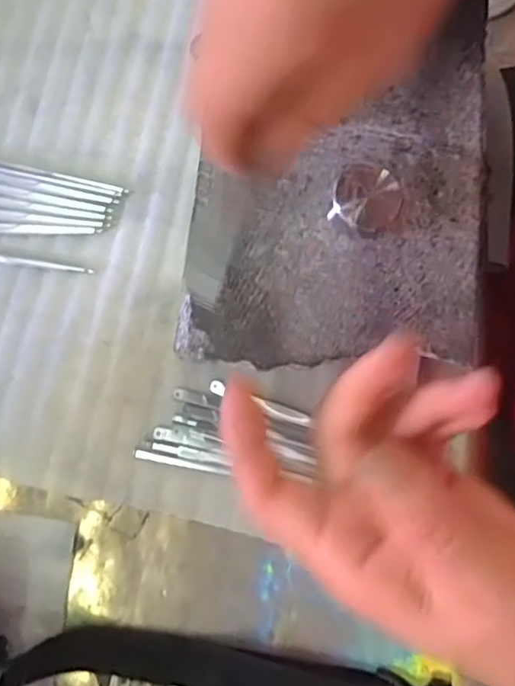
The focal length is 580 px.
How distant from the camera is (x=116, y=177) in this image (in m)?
0.345

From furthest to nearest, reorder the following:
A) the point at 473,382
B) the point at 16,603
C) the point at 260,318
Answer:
the point at 16,603
the point at 260,318
the point at 473,382

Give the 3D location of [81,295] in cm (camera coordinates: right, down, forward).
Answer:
(-10.6, -3.0, 33.9)

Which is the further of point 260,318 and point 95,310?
point 95,310

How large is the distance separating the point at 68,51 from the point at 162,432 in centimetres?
25.1

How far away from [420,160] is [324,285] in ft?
0.287

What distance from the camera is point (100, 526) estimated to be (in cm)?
33.6

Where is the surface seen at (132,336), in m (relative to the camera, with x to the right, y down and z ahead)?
(-0.075, -0.005, 0.339)

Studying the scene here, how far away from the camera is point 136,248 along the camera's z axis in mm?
345

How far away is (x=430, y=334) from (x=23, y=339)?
22.7 centimetres

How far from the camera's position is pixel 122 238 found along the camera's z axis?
0.345 meters

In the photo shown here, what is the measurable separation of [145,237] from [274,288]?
0.325 ft

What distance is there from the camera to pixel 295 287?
11.70 inches

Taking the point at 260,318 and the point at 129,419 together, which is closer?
the point at 260,318

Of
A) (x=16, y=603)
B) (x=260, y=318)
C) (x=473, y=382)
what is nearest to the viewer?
(x=473, y=382)

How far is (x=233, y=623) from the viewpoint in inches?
13.61

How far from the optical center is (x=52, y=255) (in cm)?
34.4

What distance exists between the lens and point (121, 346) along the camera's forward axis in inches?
13.27

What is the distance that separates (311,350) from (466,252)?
98mm

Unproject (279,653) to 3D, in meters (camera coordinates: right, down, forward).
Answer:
(0.010, 0.166, 0.344)

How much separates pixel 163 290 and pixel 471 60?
219mm

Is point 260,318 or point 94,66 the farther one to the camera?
point 94,66

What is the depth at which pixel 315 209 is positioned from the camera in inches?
11.83
